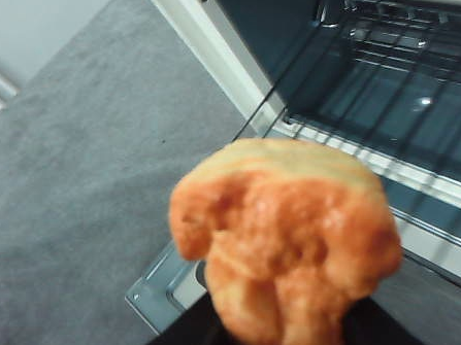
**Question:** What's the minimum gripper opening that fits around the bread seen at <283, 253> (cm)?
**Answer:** 3.8 centimetres.

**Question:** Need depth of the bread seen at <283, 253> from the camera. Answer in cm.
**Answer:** 8.3 centimetres.

